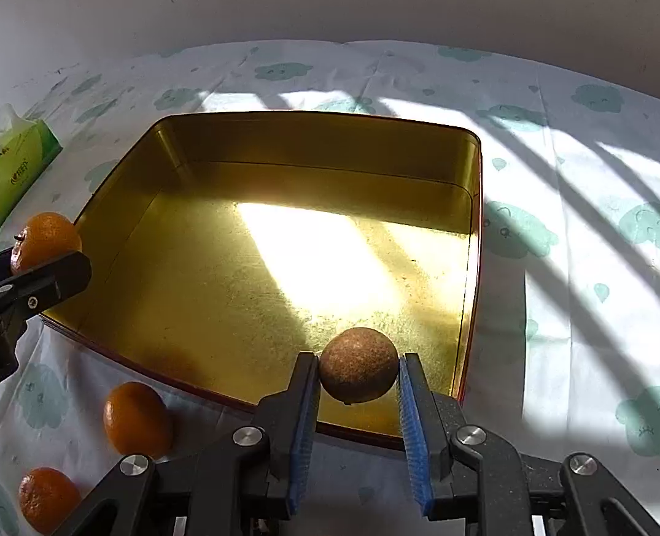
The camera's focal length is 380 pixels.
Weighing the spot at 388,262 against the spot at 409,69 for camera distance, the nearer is the spot at 388,262.
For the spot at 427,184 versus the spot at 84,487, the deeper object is the spot at 427,184.
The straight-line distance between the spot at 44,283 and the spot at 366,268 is 7 inches.
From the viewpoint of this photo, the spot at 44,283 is 5 inches away.
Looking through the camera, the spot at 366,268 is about 8 inches away.
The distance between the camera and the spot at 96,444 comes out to 7 inches.
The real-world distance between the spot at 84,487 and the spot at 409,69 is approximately 17 inches.
